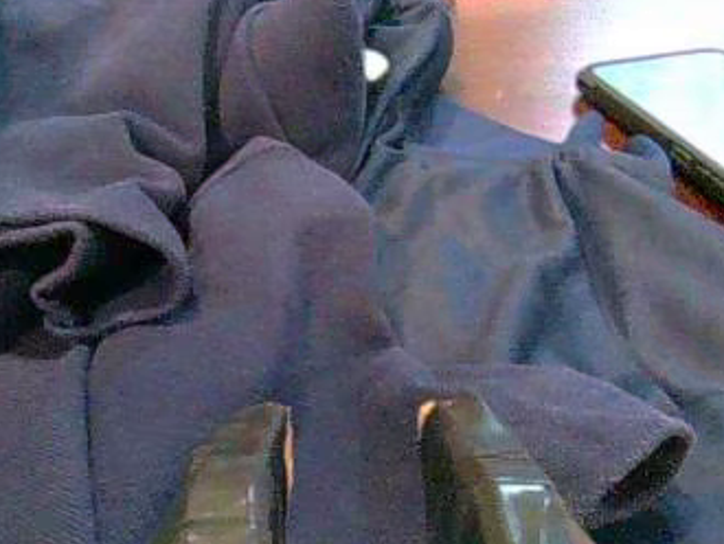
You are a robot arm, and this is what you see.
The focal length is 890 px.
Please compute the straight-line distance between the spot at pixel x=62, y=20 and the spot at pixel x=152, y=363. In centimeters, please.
14.5
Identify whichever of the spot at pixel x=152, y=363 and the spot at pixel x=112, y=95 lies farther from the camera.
spot at pixel x=112, y=95
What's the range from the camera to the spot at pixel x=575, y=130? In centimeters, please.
34.3
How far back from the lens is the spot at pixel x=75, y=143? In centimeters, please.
23.9
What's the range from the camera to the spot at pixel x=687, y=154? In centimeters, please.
34.1
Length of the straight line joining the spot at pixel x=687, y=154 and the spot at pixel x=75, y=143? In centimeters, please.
22.0
